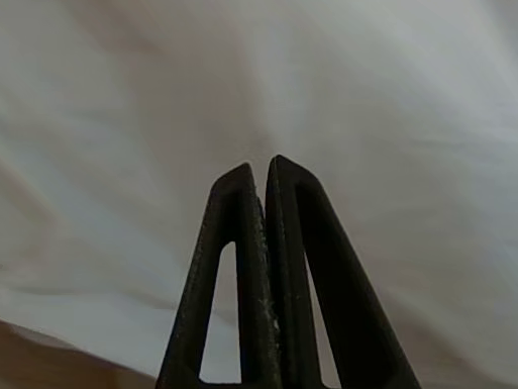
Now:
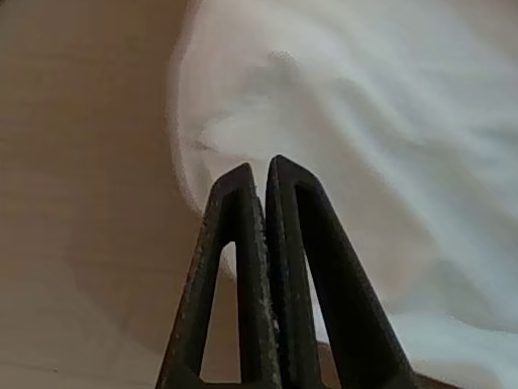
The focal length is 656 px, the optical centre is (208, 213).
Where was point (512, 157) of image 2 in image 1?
[109, 138]
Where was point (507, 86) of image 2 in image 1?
[89, 69]
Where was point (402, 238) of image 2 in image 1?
[43, 220]
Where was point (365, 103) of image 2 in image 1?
out of view
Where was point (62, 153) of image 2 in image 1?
out of view
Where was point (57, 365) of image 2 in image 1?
out of view
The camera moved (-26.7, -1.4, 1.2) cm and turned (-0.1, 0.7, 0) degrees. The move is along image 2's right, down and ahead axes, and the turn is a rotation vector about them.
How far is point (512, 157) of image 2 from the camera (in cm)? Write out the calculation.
In image 1: (109, 138)
Lens distortion: small
Corrected for the turn = (109, 138) rotated by (0.1, -0.7, 0) degrees = (101, 137)
Shift in x = 101 - 512 = -411 px
Pixels from centre = 101 - 208 = -107 px
Depth = (focal length × move right - pixels from centre × move ahead) / shift = (656 × (-26.7) - (-107) × 1.2) / (-411) = (-17515.2 - (-128.4)) / (-411) = -17386.8 / (-411) = 42.3 cm
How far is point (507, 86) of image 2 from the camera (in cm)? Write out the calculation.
In image 1: (89, 69)
Lens distortion: small
Corrected for the turn = (89, 69) rotated by (0.1, -0.7, 0) degrees = (81, 67)
Shift in x = 81 - 507 = -426 px
Pixels from centre = 81 - 208 = -127 px
Depth = (focal length × move right - pixels from centre × move ahead) / shift = (656 × (-26.7) - (-127) × 1.2) / (-426) = (-17515.2 - (-152.4)) / (-426) = -17362.8 / (-426) = 40.8 cm
